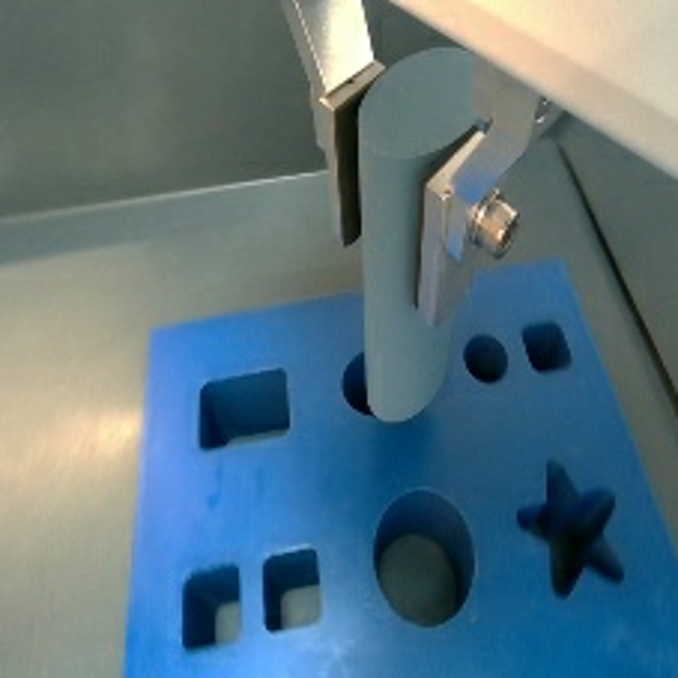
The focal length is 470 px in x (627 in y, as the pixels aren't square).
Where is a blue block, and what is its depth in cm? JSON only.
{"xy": [270, 488], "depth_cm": 20.9}
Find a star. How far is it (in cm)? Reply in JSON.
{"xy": [568, 521], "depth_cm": 22.0}
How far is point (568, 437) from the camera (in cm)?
22.0
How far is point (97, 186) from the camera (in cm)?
34.4
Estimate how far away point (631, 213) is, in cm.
31.8
